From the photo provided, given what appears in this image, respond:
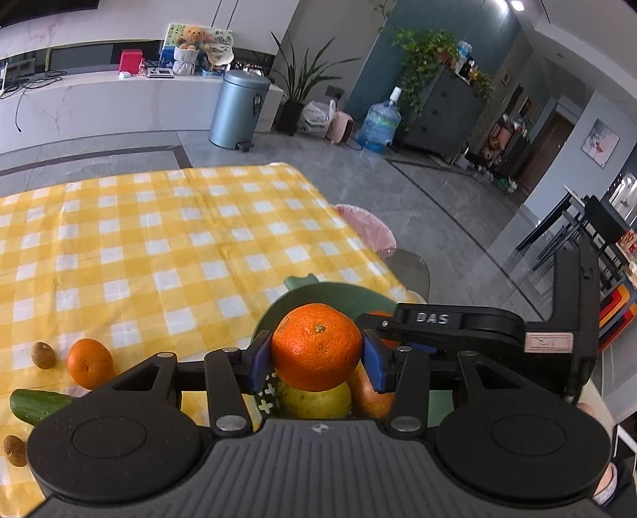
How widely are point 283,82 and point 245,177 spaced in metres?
1.68

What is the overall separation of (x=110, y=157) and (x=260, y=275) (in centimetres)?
122.7

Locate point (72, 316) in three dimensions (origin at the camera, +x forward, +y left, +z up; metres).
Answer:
(0.224, 0.255, -0.052)

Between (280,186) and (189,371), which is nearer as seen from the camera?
(189,371)

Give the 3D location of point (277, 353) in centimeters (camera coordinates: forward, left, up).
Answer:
(12.7, 1.9, -3.9)

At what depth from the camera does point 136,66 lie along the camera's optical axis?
1.07 m

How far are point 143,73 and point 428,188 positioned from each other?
7.018 feet

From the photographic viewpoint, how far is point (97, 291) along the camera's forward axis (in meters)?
0.26

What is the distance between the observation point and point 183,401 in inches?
8.83

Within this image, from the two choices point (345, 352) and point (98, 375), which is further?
point (98, 375)

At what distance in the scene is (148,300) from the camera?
11.02 inches

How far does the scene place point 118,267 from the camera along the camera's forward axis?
288 mm

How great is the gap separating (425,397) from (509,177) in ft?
17.91

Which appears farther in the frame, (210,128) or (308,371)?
(210,128)

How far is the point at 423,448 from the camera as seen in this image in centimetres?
5.1

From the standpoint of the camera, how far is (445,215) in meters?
1.94

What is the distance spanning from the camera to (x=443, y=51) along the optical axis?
1.92 meters
